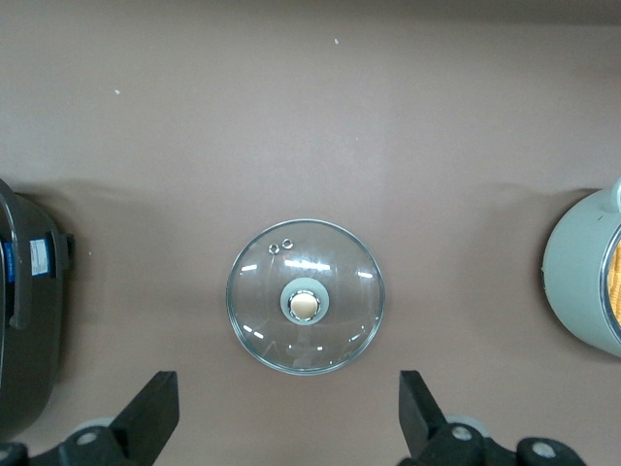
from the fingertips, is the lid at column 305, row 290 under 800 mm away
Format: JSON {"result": true}
